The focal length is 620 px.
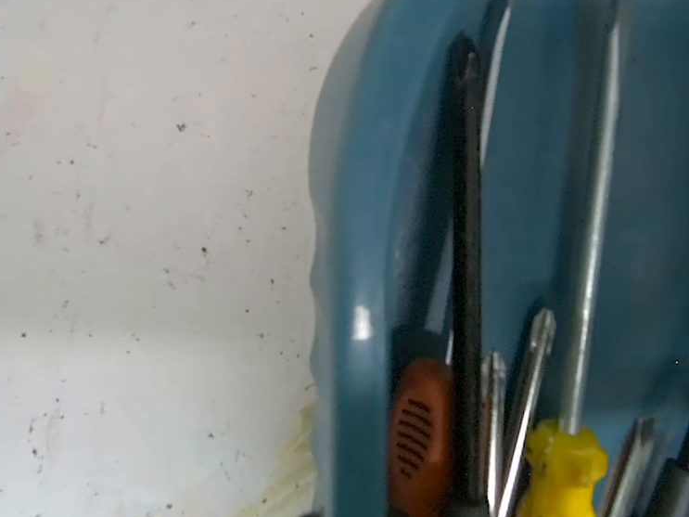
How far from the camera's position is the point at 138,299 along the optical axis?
0.185 m

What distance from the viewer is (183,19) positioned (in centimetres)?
19.2

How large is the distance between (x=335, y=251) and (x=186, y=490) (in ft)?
0.444

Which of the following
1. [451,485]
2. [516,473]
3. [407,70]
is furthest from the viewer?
[516,473]

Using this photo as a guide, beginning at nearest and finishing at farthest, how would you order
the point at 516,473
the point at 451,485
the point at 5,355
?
1. the point at 451,485
2. the point at 516,473
3. the point at 5,355

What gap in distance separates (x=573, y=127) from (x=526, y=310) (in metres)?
0.042

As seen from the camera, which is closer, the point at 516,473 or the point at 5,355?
the point at 516,473

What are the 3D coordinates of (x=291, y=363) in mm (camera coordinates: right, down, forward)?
(-16, 28, 189)

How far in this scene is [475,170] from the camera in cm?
13.2

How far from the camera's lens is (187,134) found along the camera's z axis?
19.0 cm

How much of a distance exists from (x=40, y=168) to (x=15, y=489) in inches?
3.29

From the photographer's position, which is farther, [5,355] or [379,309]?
[5,355]

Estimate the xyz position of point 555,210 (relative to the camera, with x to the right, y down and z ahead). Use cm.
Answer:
(5.1, -1.1, 14.9)

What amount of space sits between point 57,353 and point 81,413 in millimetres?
17

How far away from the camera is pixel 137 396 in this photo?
184 millimetres

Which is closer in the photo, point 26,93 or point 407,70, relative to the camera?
point 407,70

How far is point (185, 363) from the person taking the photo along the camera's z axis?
186 millimetres

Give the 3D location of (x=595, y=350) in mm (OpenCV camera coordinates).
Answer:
(63, 21, 158)

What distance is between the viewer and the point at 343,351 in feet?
0.234

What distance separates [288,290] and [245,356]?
0.022 m

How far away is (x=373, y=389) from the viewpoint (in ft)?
0.236

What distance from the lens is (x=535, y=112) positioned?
0.143 m

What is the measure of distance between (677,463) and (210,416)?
12.4 centimetres
